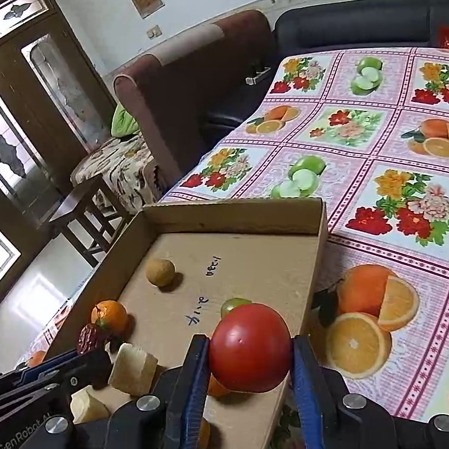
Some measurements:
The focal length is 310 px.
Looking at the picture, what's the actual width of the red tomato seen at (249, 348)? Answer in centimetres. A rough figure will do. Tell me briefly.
I'd put it at 3 cm.
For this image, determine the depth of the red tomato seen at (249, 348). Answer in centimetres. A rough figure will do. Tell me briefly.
Roughly 11 cm.
